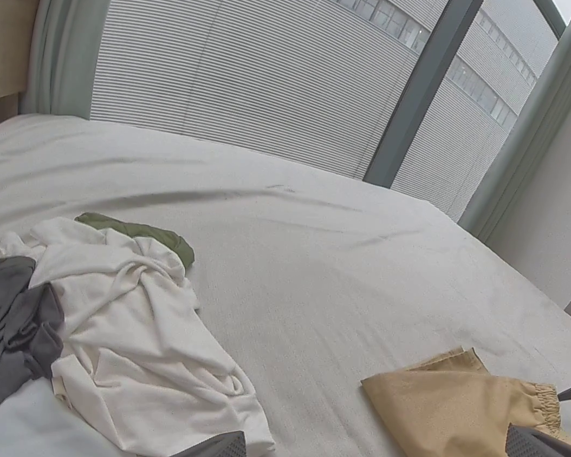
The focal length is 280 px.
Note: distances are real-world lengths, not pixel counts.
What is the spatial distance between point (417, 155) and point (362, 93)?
45.3 cm

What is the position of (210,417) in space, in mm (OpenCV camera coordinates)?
(-65, 136, 184)

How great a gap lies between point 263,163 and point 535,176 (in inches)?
73.07

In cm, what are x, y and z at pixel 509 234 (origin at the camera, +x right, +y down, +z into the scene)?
(157.4, -2.9, 160.5)

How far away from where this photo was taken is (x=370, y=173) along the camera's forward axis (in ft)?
4.964

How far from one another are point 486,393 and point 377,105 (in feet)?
4.726

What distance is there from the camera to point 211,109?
118.7 centimetres

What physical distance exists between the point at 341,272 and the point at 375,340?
15.5cm

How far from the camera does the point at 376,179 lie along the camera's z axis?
1.473 metres

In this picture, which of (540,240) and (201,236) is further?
(540,240)

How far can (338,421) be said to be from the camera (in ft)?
0.703

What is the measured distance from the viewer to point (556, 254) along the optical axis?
128.1 cm

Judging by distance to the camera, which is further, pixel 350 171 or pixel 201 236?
pixel 350 171

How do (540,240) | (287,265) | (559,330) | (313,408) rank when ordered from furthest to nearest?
1. (540,240)
2. (559,330)
3. (287,265)
4. (313,408)

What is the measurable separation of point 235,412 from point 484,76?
1.875 meters

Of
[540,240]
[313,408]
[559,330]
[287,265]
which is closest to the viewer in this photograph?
[313,408]

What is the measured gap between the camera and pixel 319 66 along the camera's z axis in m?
1.223

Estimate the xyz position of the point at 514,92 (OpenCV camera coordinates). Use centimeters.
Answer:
(133.0, -95.8, 134.1)

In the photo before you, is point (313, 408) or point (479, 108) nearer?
point (313, 408)

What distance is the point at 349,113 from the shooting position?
1363 mm

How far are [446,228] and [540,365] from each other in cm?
82.1

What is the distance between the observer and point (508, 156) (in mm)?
1394

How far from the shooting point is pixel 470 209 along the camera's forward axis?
61.87 inches
